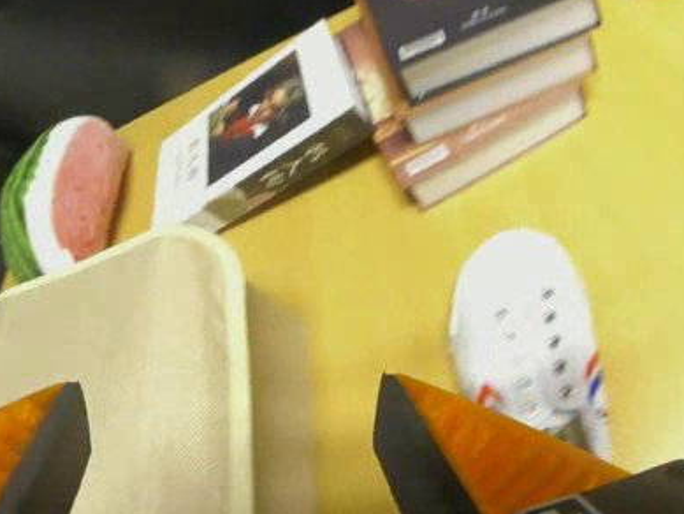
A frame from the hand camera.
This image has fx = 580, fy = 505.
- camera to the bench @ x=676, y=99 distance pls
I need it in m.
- roughly 0.422 m
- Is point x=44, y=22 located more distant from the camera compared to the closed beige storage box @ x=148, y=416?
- yes
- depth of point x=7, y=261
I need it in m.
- roughly 0.630 m
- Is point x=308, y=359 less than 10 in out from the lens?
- no
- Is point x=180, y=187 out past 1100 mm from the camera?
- no
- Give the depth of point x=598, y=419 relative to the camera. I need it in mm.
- roughly 281 mm
